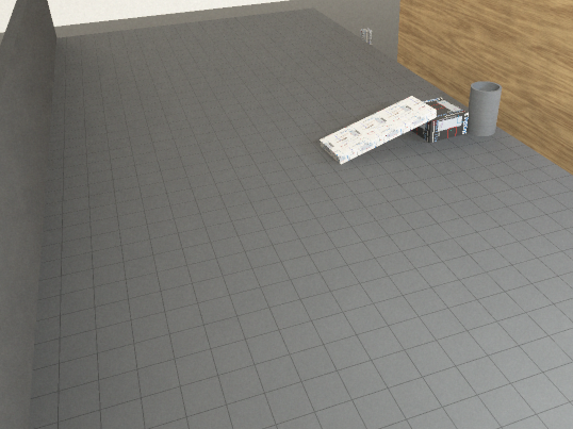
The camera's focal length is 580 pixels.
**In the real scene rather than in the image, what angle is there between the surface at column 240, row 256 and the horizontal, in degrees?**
0 degrees

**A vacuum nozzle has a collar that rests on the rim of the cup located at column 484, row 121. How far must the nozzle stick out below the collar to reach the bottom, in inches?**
3.1 in

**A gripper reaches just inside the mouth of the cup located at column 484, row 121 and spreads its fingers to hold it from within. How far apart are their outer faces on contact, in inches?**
1.7 in

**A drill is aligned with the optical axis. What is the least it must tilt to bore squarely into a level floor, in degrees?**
56 degrees

